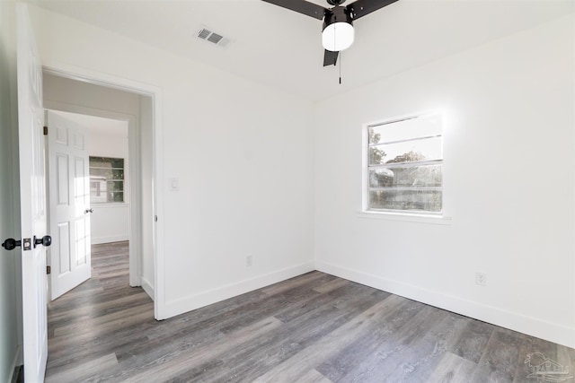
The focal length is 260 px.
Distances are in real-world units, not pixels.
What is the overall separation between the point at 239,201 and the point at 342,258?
1.59 m

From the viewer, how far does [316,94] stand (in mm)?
3537

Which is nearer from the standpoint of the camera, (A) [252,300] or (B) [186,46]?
(B) [186,46]

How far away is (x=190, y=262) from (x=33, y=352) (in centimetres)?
133

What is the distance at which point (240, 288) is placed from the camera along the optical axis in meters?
2.98

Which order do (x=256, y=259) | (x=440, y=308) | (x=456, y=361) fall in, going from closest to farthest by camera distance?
(x=456, y=361) → (x=440, y=308) → (x=256, y=259)

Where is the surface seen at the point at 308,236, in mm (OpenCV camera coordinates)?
(308, 654, 3803)

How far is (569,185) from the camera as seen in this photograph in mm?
1981

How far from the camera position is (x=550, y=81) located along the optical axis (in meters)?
2.05

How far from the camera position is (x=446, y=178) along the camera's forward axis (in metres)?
2.59

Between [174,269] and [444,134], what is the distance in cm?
296

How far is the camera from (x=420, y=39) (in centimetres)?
223

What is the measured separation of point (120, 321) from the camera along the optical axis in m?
2.38

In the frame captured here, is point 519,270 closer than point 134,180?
Yes

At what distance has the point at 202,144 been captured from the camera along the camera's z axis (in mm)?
2684

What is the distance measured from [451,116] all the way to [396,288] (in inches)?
74.9

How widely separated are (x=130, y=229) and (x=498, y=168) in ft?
12.9

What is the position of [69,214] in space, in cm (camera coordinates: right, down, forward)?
(-264, 28, 316)

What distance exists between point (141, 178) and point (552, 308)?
4.15 meters

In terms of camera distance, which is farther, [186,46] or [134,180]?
[134,180]

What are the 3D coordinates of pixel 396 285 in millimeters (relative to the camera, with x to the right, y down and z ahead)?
(1226, 1059, 2932)

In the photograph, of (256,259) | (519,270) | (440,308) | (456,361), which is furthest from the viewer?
(256,259)

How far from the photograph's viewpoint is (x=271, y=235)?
3346 mm
